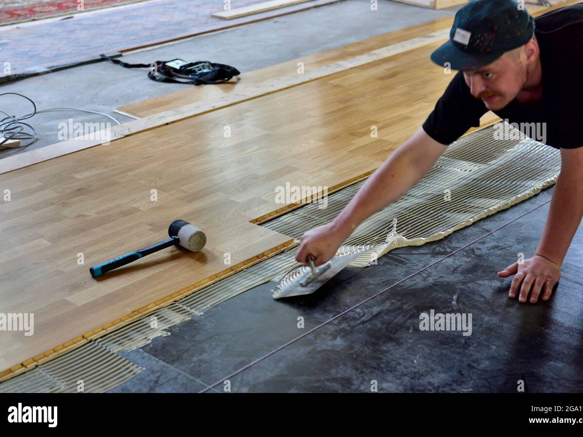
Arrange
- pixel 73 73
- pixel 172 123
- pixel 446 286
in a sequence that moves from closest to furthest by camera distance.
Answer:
pixel 446 286
pixel 172 123
pixel 73 73

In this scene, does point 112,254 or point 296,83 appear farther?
point 296,83

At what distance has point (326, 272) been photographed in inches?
87.9

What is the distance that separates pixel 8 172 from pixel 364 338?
2.15 m

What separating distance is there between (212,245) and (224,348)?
0.67m

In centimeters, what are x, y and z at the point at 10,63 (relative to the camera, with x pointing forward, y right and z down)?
(534, -219, -121)

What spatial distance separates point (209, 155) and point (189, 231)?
1.05 metres

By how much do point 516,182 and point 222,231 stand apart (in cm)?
130

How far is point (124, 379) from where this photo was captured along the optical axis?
1.84 metres

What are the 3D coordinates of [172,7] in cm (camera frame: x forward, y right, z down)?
(730, -127, -225)

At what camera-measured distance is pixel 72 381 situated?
1862mm

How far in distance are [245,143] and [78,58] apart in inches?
96.6

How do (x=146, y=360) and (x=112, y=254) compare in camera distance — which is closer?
(x=146, y=360)

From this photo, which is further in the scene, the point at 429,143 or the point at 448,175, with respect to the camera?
the point at 448,175

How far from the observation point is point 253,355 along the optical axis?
6.28 ft

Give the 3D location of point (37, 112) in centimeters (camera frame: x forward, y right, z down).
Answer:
(421, -156, -65)

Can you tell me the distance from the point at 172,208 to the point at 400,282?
1.09m

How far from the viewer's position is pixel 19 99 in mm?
4522

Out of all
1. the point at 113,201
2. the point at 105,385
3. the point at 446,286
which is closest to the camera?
the point at 105,385

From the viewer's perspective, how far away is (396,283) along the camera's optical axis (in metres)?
2.24

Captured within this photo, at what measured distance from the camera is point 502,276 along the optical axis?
220 cm

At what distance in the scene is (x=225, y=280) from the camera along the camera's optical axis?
7.65 feet

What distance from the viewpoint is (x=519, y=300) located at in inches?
82.3
